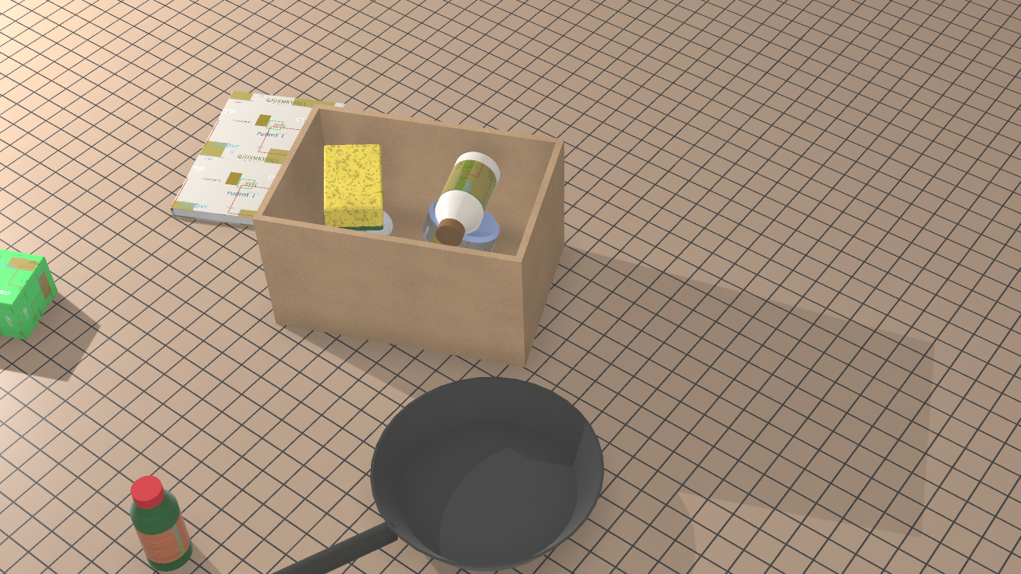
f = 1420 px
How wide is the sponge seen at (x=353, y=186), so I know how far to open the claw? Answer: Looks like 0.2 feet.
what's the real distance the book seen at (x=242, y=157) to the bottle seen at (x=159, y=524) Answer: 2.0 feet
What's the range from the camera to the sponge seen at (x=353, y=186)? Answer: 5.2 feet, roughly.
